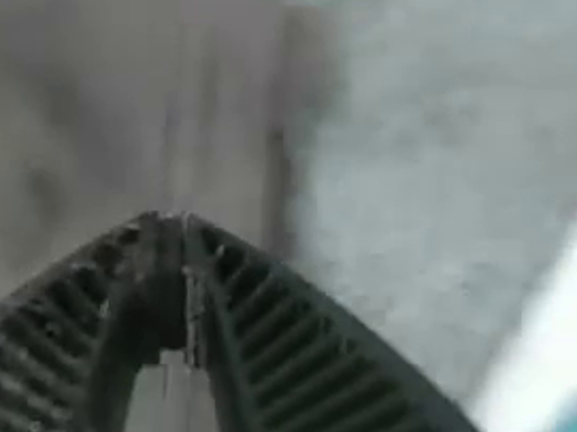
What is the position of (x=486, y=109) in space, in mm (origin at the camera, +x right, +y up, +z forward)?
(39, 21, 188)

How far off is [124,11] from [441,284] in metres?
0.08

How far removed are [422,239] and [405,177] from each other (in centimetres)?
1.3

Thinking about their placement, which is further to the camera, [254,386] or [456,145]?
[456,145]

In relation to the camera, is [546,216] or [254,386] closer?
[254,386]

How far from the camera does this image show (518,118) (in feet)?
0.62

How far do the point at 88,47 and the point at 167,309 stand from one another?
2.40 inches

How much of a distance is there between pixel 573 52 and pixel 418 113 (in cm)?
3.3

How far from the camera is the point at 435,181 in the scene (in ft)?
0.63

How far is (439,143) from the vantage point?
189 mm

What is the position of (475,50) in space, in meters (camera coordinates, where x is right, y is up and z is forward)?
(0.036, 0.032, 0.185)

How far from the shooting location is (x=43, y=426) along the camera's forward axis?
9.6 centimetres

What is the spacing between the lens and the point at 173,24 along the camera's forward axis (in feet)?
0.56

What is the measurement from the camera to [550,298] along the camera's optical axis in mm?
193

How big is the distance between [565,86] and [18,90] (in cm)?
10.4

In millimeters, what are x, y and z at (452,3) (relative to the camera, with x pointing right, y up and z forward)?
(32, 41, 182)

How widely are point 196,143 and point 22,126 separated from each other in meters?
0.03

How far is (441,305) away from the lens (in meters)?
0.20

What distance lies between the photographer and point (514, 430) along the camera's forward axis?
19.6cm

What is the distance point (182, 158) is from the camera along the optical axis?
0.17 m
